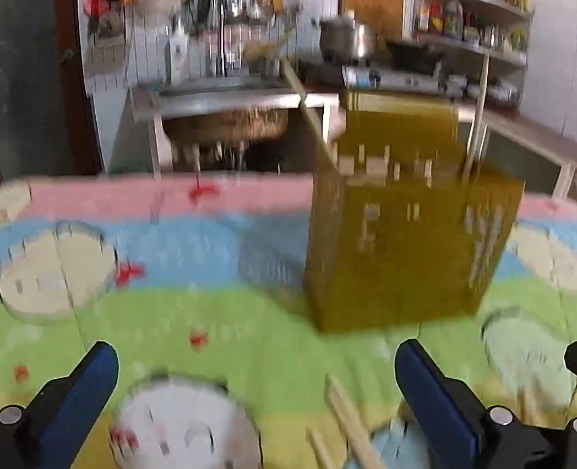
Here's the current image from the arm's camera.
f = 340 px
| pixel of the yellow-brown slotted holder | <403, 241> |
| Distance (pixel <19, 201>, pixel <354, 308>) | 46.0 centimeters |
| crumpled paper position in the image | No crumpled paper visible |
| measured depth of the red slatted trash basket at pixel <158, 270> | Red slatted trash basket not found |
